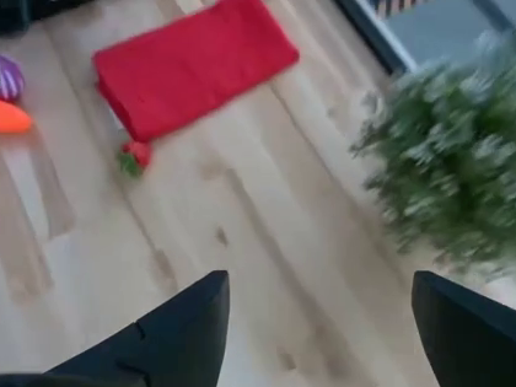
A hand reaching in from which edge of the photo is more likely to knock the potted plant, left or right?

right

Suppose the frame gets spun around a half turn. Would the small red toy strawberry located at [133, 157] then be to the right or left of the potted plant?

right

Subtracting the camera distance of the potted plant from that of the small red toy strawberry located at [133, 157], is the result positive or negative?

positive

